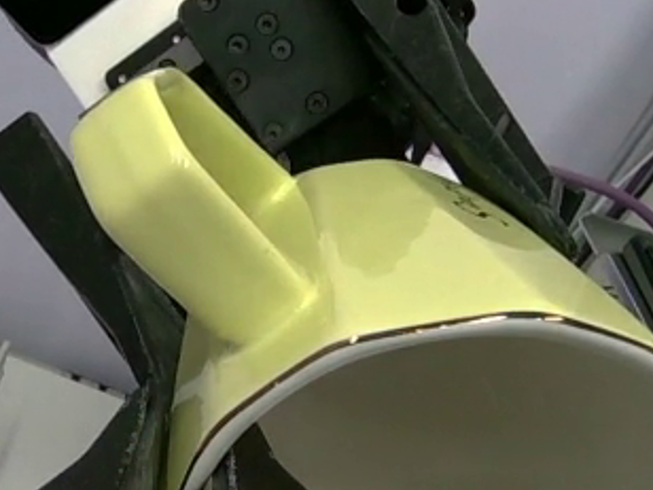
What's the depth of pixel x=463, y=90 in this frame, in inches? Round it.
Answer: 8 inches.
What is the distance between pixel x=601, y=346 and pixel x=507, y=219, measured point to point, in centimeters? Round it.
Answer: 6 centimeters.
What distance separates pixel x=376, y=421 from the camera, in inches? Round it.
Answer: 7 inches.
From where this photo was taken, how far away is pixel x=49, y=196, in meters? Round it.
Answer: 0.22 meters.
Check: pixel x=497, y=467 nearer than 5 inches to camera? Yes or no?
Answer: No.
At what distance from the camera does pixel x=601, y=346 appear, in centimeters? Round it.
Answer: 11 centimeters.
